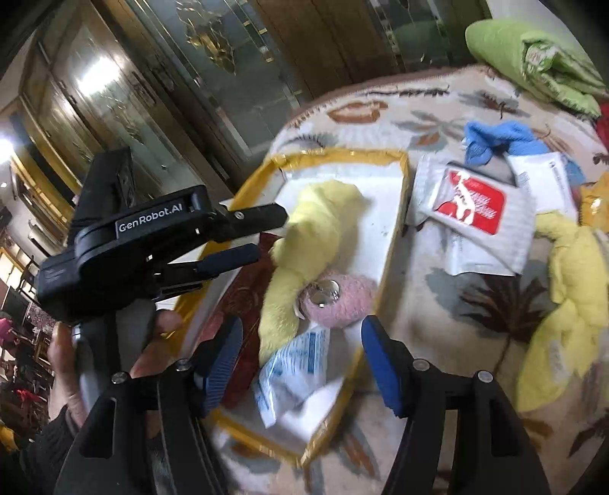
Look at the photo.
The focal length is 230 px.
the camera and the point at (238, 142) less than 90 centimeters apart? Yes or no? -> No
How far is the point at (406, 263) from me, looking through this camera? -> 18.6 centimeters
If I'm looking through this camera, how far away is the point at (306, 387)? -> 13.5 centimeters
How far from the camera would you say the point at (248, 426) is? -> 13.8 centimeters
